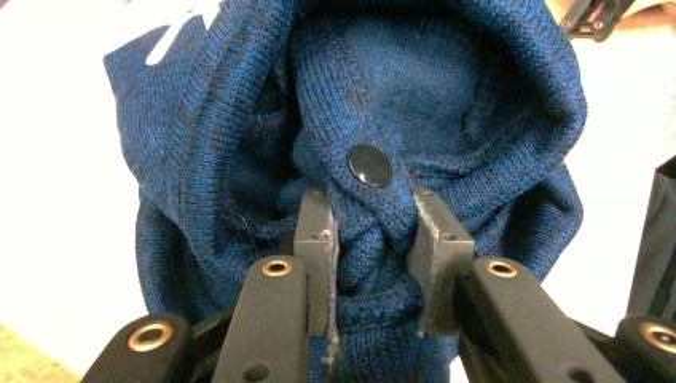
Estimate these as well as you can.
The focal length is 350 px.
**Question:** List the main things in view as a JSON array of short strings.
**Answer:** ["blue knitted item", "round black button", "dark gripper with two fingers", "white surface", "dark object at the right edge", "dark object in the top right corner"]

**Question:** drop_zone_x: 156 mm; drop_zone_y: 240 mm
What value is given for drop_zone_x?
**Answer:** 156 mm

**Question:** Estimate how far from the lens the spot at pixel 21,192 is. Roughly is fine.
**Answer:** about 27 cm

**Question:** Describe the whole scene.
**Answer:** A dark two-fingered gripper reaches in from the bottom of the view and pinches a bunched-up blue knitted item with a round black button on it. The item is over a bright white surface. Dark objects are partly visible at the right edge and in the top right corner.

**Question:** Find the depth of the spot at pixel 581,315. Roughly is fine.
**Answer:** about 25 cm

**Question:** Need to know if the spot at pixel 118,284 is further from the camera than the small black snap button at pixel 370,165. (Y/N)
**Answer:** Y

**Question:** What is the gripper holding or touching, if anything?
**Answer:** Blue knitted fabric

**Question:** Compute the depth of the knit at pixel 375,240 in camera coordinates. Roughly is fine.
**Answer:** about 9 cm

